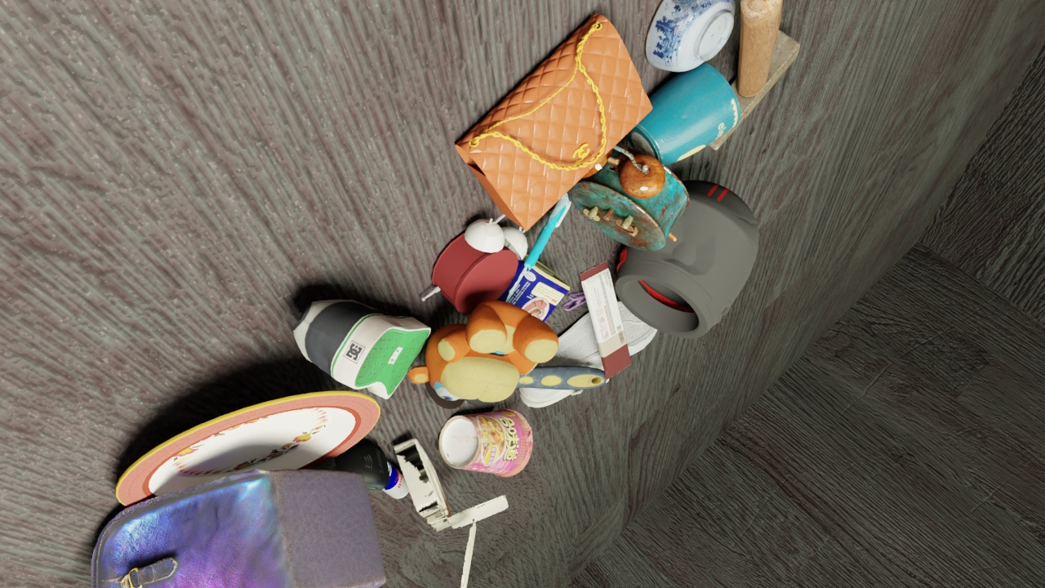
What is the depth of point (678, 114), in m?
0.801
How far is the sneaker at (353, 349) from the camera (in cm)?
70.3
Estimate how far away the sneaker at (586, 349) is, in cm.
111.8
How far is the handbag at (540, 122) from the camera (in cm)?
68.4
